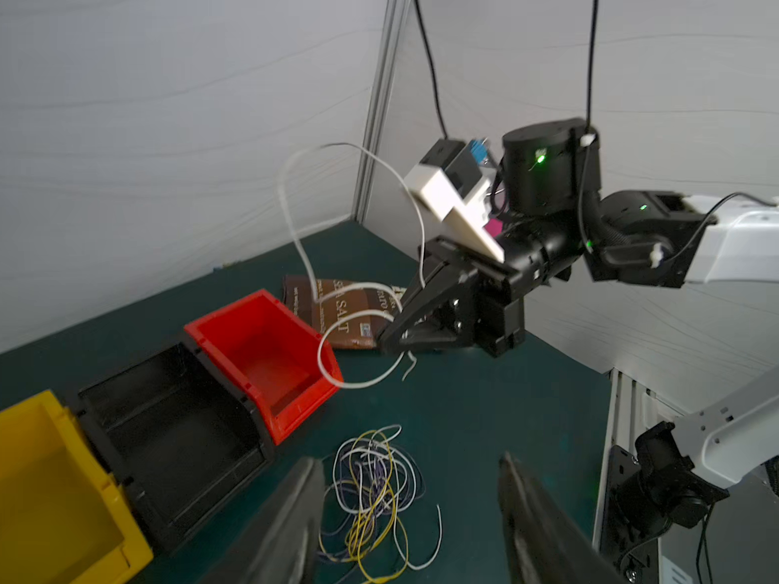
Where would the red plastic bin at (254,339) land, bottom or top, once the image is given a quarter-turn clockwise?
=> Top.
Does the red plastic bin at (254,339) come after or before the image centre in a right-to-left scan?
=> After.
